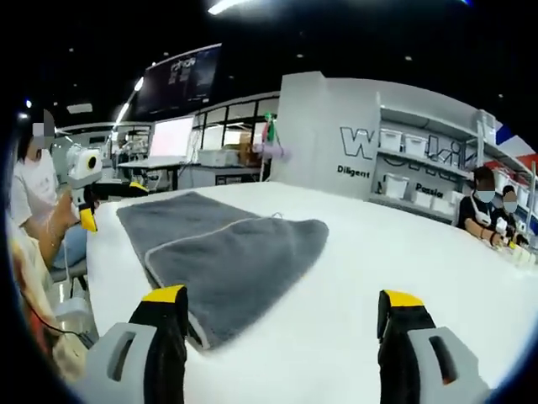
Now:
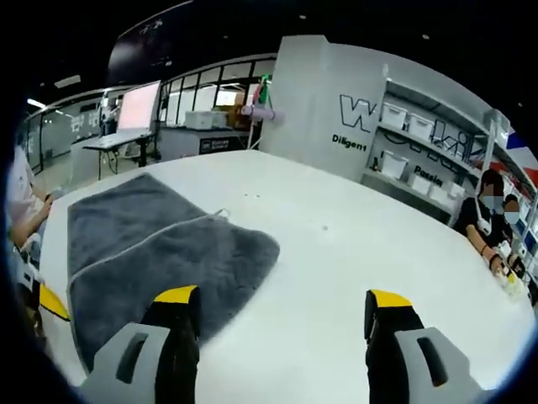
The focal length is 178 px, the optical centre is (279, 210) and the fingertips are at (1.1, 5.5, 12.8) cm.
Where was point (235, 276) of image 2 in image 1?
[294, 256]
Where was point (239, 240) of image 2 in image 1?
[296, 230]
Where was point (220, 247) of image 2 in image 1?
[281, 236]
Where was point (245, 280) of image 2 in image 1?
[301, 260]
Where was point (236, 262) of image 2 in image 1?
[295, 245]
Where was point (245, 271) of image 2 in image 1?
[302, 251]
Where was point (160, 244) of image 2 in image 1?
[228, 233]
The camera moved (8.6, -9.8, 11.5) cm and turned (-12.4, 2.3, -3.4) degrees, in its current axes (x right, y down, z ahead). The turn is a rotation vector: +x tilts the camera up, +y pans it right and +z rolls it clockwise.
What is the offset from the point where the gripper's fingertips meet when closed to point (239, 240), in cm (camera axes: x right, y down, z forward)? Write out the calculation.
Same point in image 1: (296, 230)
Lens distortion: small
Without the rotation = (296, 230) rotated by (12.4, -2.3, 3.4) degrees = (289, 192)
Parallax in x = 289 − 239 = 50 px
Pixels from centre = 289 − 279 = 10 px
Depth = (focal length × move right − pixels from centre × move ahead) / parallax = (178 × 8.6 − 10 × 11.5) / 50 = (1530.8 − 115) / 50 = 1415.8 / 50 = 28.3 cm
Right of the camera ≈ -6.6 cm
Down from the camera ≈ 4.8 cm
From the fingertips = (right, down, depth) − fingertips = (-6.6, 4.8, 28.3) − (1.1, 5.5, 12.8) = (-7.7, -0.7, 15.5) cm
Between the fingers? no
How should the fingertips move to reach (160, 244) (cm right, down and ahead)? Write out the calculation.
Same point in image 1: (228, 233)
Lens distortion: too large to triangulate
Depth by eye ≈ 23.3 cm
Right of the camera ≈ -18.8 cm
Down from the camera ≈ 5.3 cm
From the fingertips = (right, down, depth) − fingertips = (-18.8, 5.3, 23.3) − (1.1, 5.5, 12.8) = (-19.9, -0.2, 10.5) cm
Between the fingers? no
